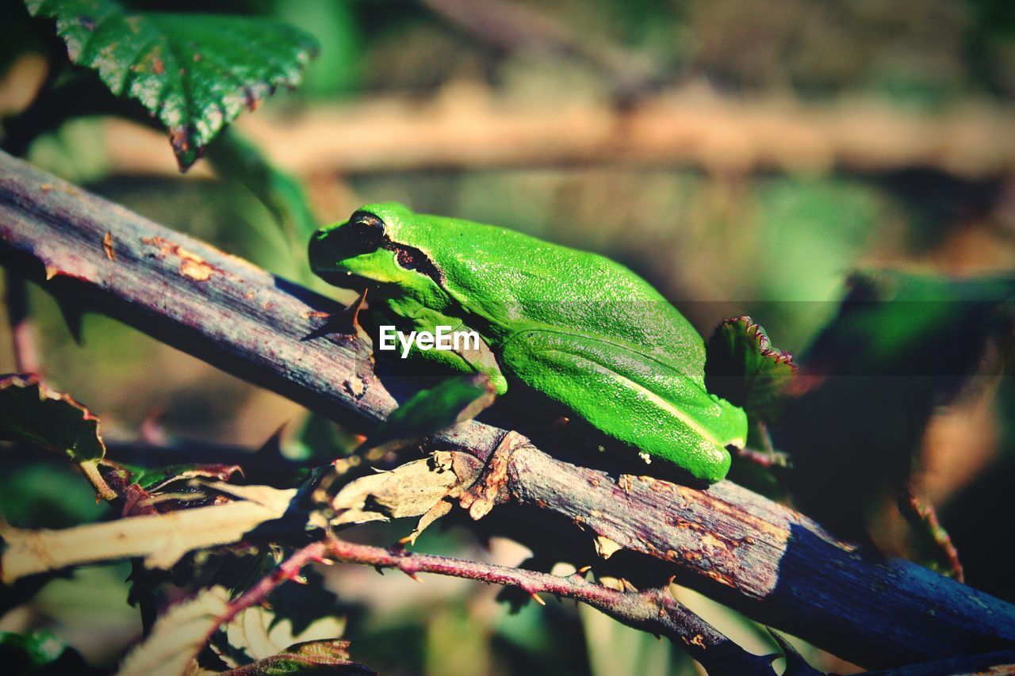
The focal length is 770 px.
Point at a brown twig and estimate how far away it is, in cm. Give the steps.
Position in the image: (530, 582)
Edge pixels: (290, 557), (769, 662)
Apparent size = √((769 - 290)² + (662 - 557)²) = 490 px
True size ≈ 4.2 cm
Distance = focal length · true size / apparent size = 770 · 4.2 / 490 = 6.6 cm
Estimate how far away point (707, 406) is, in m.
0.083
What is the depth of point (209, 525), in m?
0.064
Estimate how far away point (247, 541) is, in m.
0.066
